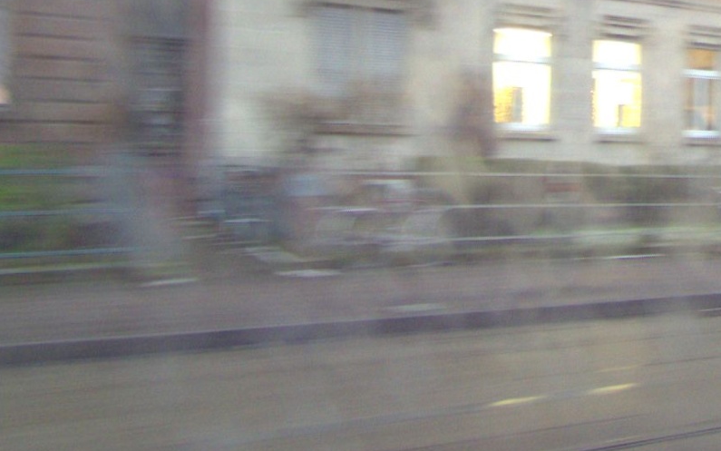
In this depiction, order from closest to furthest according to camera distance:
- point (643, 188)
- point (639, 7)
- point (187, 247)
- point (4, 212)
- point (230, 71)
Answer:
point (4, 212), point (187, 247), point (643, 188), point (230, 71), point (639, 7)

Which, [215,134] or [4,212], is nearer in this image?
[4,212]

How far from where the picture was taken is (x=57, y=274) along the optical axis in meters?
10.2

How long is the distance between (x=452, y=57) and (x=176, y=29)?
5416 millimetres

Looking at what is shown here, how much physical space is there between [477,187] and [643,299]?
12.6 feet

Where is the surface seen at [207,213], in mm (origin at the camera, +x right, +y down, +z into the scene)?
(-2557, -216, 16343)

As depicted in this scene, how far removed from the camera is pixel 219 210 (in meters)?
15.6

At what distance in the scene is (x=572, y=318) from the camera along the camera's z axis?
9242 mm

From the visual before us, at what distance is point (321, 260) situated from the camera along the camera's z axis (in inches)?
434

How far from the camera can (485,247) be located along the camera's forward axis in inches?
464

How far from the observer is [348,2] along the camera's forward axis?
56.4 ft

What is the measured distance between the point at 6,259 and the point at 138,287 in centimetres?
168

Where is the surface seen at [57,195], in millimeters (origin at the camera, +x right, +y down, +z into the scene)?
(-3627, -382, 11982)

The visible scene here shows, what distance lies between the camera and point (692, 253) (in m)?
12.4

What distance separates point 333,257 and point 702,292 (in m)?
4.40

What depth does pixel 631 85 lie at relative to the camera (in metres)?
19.8

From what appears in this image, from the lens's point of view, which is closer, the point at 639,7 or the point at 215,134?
the point at 215,134

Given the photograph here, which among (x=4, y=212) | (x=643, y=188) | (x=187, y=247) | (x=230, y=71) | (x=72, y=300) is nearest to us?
(x=72, y=300)

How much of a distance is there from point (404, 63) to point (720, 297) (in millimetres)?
9252

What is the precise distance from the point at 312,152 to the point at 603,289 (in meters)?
3.74

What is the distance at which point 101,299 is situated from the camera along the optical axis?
9.26 metres

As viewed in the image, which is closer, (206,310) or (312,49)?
(206,310)

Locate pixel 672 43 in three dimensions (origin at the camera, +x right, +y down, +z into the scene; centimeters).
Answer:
(722, -405, 1968)
